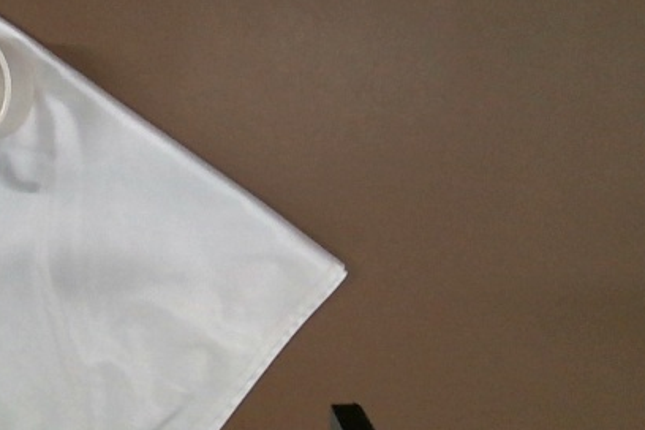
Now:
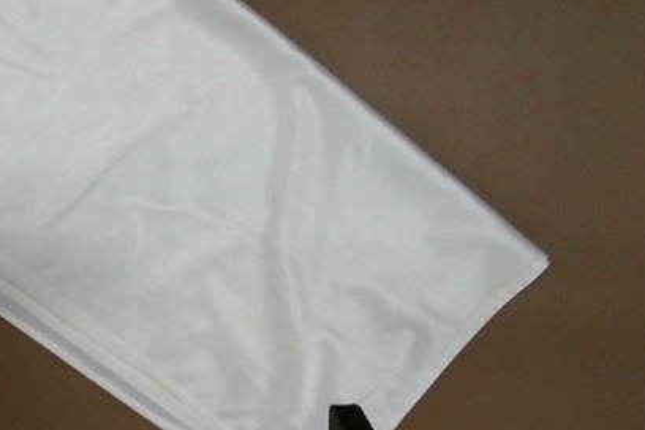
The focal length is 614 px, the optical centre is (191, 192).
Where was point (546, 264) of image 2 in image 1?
[343, 275]
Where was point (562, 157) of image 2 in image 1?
[359, 155]
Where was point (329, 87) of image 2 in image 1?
[87, 94]
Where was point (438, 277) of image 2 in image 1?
[229, 294]
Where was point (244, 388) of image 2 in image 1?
[28, 420]
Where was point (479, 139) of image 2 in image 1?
[263, 140]
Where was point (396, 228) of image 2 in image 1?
[176, 243]
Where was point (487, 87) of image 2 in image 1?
[267, 82]
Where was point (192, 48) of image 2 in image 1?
out of view
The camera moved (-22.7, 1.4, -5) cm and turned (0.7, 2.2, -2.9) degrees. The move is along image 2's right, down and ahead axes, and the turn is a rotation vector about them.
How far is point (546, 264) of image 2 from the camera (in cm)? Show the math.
Same point in image 1: (343, 275)
Lens distortion: small
Corrected for the turn = (343, 275) rotated by (-0.7, -2.2, 2.9) degrees = (314, 289)
Parallax in x = 314 − 546 = -232 px
Pixels from centre = 314 − 191 = 123 px
Depth = (focal length × move right − pixels from centre × move ahead) ÷ parallax = (614 × (-22.7) − 123 × (-5)) ÷ (-232) = (-13937.8 − (-615)) ÷ (-232) = -13322.8 ÷ (-232) = 57.4 cm
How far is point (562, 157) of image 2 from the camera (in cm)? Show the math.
Same point in image 1: (359, 155)
Lens distortion: small
Corrected for the turn = (359, 155) rotated by (-0.7, -2.2, 2.9) degrees = (335, 171)
Parallax in x = 335 − 562 = -227 px
Pixels from centre = 335 − 191 = 144 px
Depth = (focal length × move right − pixels from centre × move ahead) ÷ parallax = (614 × (-22.7) − 144 × (-5)) ÷ (-227) = (-13937.8 − (-720)) ÷ (-227) = -13217.8 ÷ (-227) = 58.2 cm
